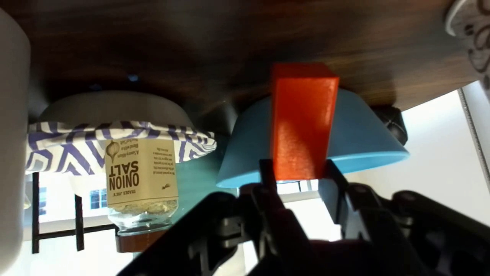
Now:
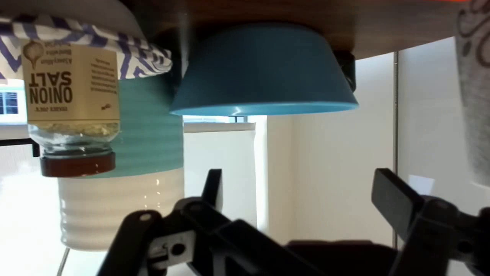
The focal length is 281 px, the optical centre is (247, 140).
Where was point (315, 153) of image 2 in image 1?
hidden
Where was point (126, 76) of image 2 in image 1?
[183, 159]
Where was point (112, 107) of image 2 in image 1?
[171, 186]
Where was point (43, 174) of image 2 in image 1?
[118, 250]
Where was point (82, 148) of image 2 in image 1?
[148, 225]
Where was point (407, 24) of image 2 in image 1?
[436, 70]
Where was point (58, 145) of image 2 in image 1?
[129, 224]
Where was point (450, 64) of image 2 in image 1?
out of view
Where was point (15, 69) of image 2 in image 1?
[102, 166]
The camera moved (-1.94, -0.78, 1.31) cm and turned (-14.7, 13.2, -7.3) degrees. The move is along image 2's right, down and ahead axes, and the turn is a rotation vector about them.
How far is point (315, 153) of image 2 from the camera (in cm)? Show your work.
Same point in image 1: hidden, so can't triangulate
Depth by eye ≈ 150.7 cm
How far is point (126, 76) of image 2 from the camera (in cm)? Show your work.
Same point in image 1: (183, 159)
Lens distortion: small
With the camera's turn undone = (183, 159) rotated by (14.7, -13.2, 7.3) degrees = (110, 71)
Disparity in x = 110 − 126 = -16 px
Pixels from centre = 110 − 247 = -137 px
Depth = (focal length × move right − pixels from centre × move ahead) / disparity = (281 × (-1.94) − (-137) × 1.31) / (-16) = (-545.14 − (-179.47)) / (-16) = -365.67 / (-16) = 22.9 cm
